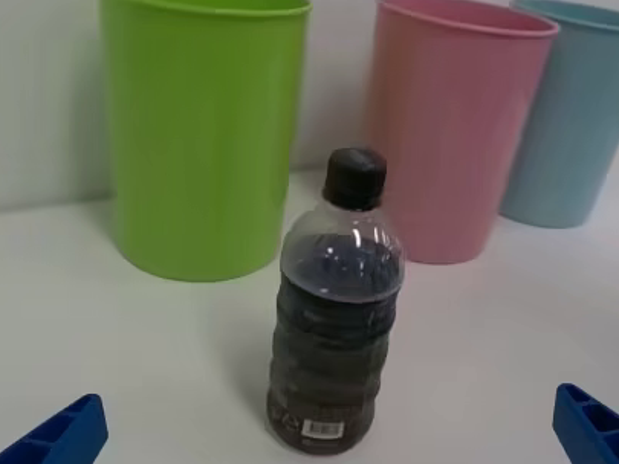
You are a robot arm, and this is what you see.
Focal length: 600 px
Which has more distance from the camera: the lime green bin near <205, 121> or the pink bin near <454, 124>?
pink bin

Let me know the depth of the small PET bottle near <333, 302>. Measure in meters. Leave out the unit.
0.307

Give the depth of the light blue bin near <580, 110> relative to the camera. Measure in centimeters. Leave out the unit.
60.6

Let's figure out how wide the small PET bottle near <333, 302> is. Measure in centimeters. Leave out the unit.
6.5

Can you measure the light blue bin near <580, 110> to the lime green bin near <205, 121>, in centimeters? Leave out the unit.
38.5

